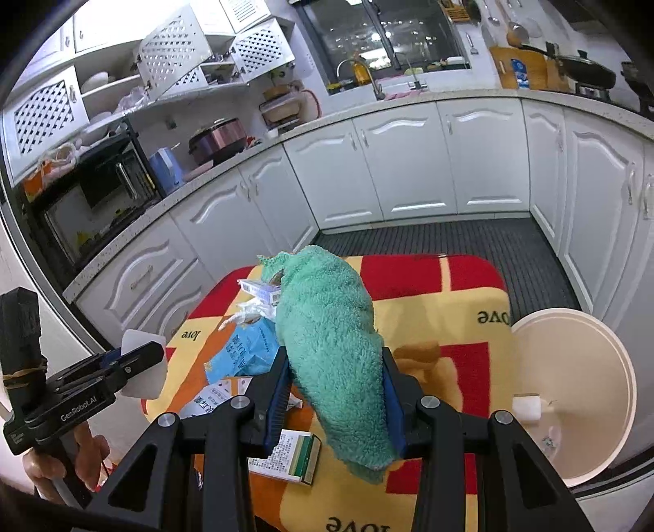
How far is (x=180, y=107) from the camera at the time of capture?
96.2 cm

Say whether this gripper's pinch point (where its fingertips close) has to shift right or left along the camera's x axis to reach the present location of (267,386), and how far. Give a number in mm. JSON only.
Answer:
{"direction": "left", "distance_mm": 24}

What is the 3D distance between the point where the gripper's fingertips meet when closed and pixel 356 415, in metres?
0.039

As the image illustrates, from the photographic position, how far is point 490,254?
1025mm

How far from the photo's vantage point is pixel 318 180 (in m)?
1.441

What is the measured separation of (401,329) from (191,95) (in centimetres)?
148.8

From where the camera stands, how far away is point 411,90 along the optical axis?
3.845ft

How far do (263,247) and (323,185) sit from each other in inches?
22.70

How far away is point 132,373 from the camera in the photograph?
0.137 meters

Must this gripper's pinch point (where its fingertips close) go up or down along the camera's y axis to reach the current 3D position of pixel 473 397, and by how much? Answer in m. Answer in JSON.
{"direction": "down", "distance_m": 0.064}

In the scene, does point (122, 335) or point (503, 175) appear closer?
point (122, 335)

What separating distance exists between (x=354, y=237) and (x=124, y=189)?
4.277ft

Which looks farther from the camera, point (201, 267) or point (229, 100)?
point (229, 100)

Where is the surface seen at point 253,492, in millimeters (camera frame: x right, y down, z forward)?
(-77, 204, 186)

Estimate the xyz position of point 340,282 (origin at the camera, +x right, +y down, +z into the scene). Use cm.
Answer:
(0.5, -0.4, 12.0)

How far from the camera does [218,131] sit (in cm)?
100.9

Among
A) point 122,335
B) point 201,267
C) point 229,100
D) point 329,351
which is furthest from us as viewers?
point 229,100

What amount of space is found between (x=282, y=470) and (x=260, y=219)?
3.824 ft

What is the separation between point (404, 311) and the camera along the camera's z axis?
0.308 meters

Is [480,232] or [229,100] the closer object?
[480,232]

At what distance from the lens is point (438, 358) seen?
24.2cm

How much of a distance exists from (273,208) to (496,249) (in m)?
1.166

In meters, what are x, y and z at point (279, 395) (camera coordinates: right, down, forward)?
(-0.019, 0.039, 0.088)

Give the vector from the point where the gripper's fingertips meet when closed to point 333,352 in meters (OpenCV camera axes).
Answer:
(0.000, -0.011, -0.028)

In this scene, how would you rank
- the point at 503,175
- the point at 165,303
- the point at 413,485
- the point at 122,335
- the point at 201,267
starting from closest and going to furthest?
1. the point at 413,485
2. the point at 122,335
3. the point at 165,303
4. the point at 201,267
5. the point at 503,175

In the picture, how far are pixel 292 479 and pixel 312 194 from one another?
1.562m

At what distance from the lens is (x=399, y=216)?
1.431 m
